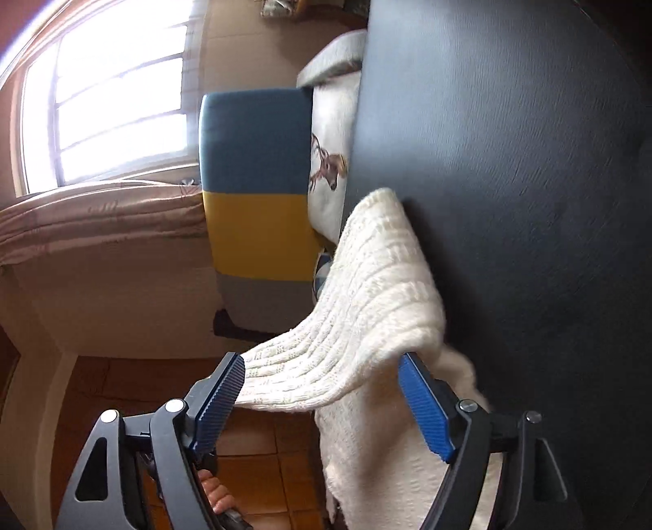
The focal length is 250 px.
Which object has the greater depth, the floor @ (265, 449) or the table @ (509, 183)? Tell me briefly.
Looks like the floor.

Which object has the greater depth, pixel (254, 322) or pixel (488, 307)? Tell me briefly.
Looks like pixel (254, 322).

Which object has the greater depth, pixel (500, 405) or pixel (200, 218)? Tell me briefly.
Looks like pixel (200, 218).

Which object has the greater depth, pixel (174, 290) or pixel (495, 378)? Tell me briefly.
Looks like pixel (174, 290).

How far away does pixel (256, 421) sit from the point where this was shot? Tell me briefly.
Roughly 1.398m from the viewpoint.

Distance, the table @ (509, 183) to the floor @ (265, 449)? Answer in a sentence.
My estimate is 1.620m.

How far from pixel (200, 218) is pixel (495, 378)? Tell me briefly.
Estimated: 1.140m.

